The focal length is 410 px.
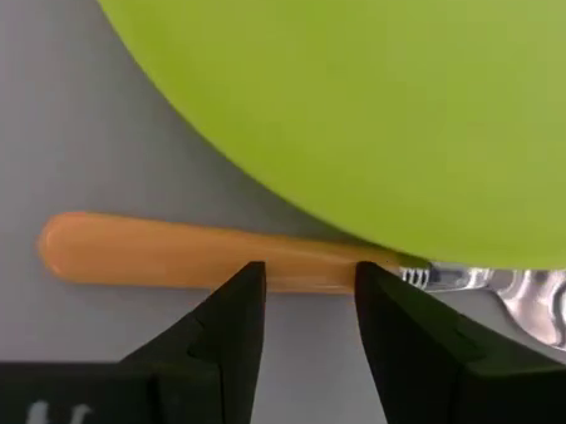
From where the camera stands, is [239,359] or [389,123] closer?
[239,359]

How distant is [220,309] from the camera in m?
0.075

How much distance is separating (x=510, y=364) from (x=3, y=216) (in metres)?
0.124

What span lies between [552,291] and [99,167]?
5.64 inches

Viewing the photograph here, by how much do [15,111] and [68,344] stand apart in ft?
0.223

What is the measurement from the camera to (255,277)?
3.65 inches

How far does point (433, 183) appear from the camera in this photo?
4.58 inches

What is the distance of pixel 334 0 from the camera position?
0.112m

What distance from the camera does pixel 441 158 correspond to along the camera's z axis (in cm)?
11.7

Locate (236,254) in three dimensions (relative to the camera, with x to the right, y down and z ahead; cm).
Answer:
(-1.3, 1.1, 11.0)

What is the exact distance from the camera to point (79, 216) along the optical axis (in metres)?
0.105

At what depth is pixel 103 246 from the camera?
0.104m

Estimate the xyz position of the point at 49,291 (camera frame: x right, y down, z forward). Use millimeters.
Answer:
(-66, 23, 112)

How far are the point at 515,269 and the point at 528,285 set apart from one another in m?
0.018

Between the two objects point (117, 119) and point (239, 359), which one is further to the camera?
point (117, 119)

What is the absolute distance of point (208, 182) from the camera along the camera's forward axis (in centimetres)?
11.8

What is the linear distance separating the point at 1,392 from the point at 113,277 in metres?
0.075

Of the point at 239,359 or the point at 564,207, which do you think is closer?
the point at 239,359

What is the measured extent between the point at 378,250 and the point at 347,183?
0.075 ft

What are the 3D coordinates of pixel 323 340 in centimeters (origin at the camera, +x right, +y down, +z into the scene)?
(1.2, 3.9, 12.3)

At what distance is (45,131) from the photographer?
11.2 cm
